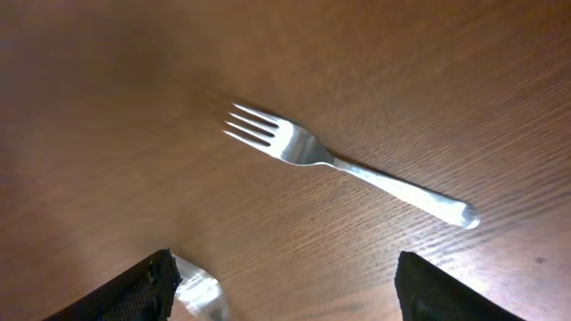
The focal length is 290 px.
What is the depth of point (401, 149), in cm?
20.5
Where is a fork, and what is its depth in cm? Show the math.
Location: (292, 145)
Edges: (259, 130), (479, 220)
Apparent span = √((479 - 259)² + (220 - 130)²) = 238 px
Physical span ≈ 17.6 cm
Depth = focal length · physical span / apparent span = 290 · 17.6 / 238 = 21.4 cm
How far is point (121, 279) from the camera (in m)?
0.071
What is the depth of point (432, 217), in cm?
21.2
